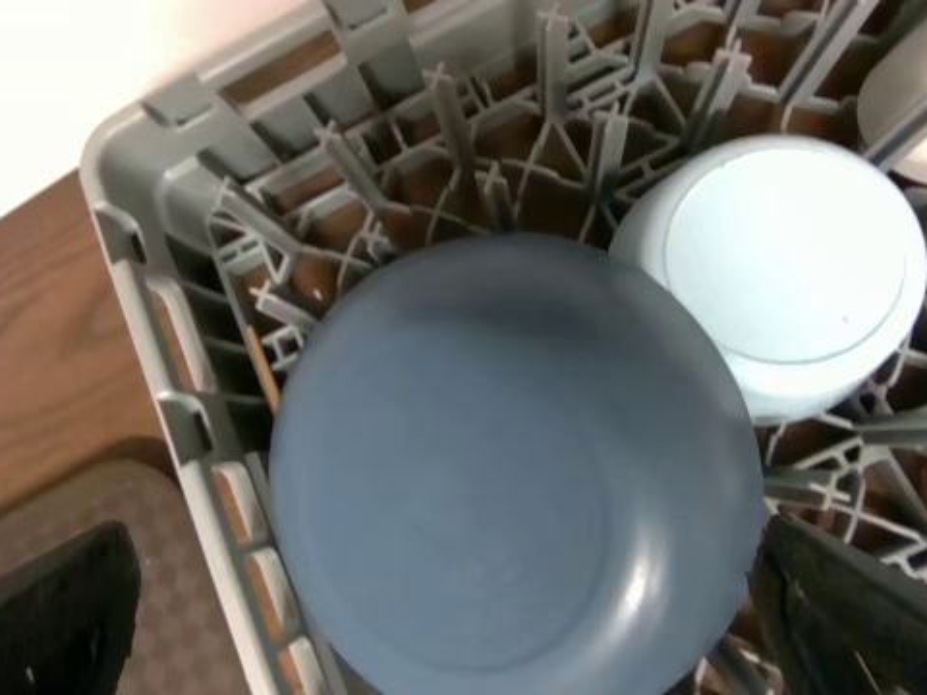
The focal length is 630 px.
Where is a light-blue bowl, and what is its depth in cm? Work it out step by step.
Location: (781, 261)
Opposite edges: (697, 156), (879, 364)
Span in the image = √((879 - 697)² + (364 - 156)²) = 276 px
Physical span ≈ 9.7 cm
Distance = focal length × physical span / span in the image = 630 × 9.7 / 276 = 22.1 cm
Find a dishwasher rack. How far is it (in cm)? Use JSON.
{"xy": [140, 194], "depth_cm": 30.9}
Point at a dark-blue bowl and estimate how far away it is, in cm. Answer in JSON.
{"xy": [497, 464], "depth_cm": 21.0}
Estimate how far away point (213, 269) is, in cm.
35.5
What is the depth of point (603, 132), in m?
0.253
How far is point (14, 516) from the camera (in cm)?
37.0
